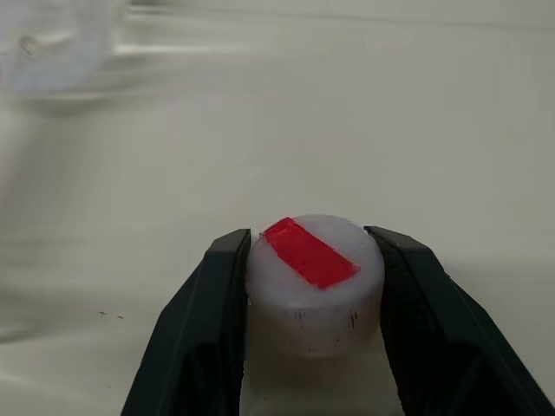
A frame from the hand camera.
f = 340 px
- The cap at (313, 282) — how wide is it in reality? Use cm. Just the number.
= 3.1
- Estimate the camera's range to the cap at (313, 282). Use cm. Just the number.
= 7.6
